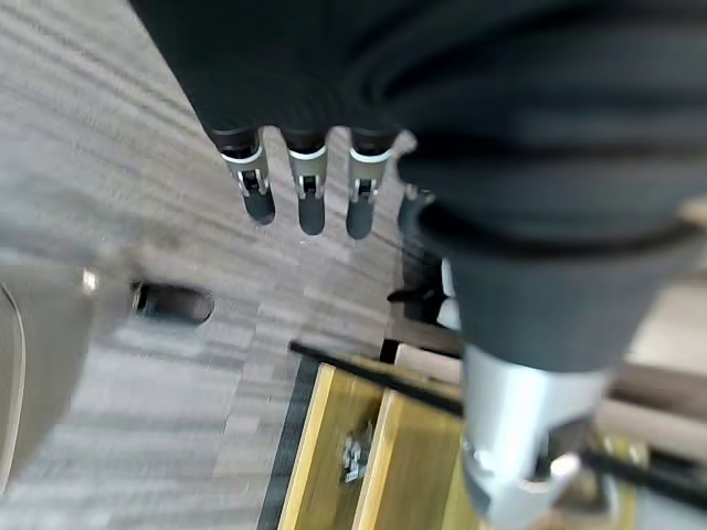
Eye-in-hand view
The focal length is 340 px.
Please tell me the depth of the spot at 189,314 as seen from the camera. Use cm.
Around 59.2 cm
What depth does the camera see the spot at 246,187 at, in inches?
Around 6.4 in
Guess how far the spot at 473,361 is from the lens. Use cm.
Around 8.3 cm
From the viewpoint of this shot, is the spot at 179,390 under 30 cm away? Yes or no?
No
